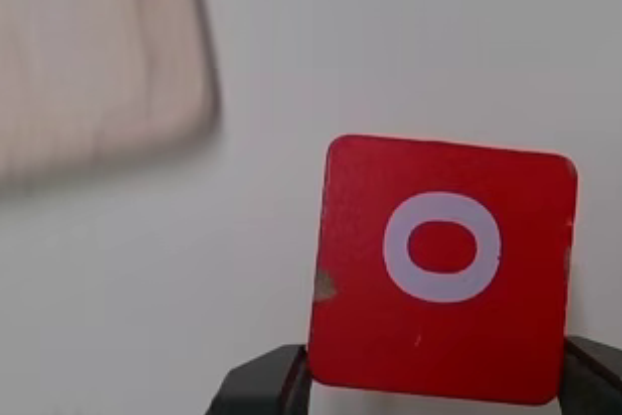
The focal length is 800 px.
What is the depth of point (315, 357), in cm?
9.6
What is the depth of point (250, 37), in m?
0.141
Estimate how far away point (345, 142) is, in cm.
9.7
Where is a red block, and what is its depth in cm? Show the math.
Position in the image: (445, 244)
Opposite edges: (319, 257), (566, 281)
Size in the image = √((566 − 319)² + (281 − 257)²) = 248 px
True size ≈ 3.0 cm
Depth = focal length × true size ÷ size in the image = 800 × 3.0 ÷ 248 = 9.7 cm
